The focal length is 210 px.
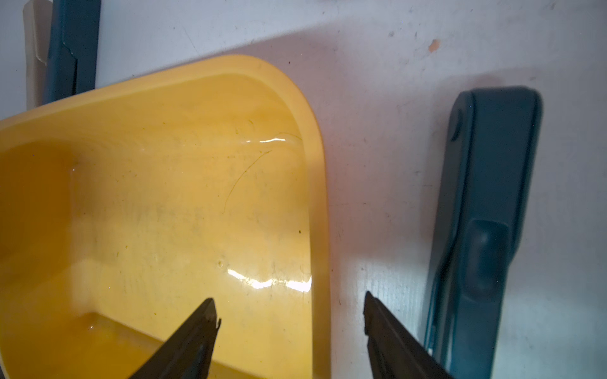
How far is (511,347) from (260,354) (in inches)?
6.78

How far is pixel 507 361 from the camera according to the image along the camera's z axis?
0.122 m

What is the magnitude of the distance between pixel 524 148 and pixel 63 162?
0.422 meters

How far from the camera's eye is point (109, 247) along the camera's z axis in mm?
253

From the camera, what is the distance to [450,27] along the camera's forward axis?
0.127 metres

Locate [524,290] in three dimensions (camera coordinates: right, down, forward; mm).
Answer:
(128, 53, 118)

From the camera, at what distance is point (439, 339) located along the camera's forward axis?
11.0 centimetres

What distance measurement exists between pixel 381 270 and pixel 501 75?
0.420 feet

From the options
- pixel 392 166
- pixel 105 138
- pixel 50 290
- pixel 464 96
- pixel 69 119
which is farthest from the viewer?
pixel 50 290

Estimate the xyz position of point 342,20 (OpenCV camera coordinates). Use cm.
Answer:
(3.3, -11.1, 14.9)

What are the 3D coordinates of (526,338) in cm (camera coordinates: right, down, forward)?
(12.9, 7.8, 11.9)

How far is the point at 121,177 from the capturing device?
0.792ft

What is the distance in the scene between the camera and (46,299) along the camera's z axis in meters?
0.244

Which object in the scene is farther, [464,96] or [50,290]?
[50,290]

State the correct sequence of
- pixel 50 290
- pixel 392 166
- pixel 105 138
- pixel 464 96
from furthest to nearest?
pixel 50 290, pixel 105 138, pixel 392 166, pixel 464 96

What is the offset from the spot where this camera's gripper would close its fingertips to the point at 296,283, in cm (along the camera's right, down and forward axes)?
(0.0, 1.9, 7.3)

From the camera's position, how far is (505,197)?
9.6 centimetres

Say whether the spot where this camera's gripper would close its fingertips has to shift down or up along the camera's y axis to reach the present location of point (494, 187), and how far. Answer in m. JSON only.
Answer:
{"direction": "up", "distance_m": 0.051}

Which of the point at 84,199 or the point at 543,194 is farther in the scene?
the point at 84,199

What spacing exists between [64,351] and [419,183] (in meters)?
0.392

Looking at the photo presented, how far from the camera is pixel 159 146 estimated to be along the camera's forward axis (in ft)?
0.709

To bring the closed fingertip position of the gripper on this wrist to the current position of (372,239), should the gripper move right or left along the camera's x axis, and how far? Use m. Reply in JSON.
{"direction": "right", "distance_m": 0.052}

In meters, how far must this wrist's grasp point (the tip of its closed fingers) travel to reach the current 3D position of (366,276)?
0.073

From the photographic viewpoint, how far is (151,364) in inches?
2.28

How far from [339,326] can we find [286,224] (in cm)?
8.0

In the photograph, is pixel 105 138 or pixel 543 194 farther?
pixel 105 138

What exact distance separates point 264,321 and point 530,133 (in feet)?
0.663
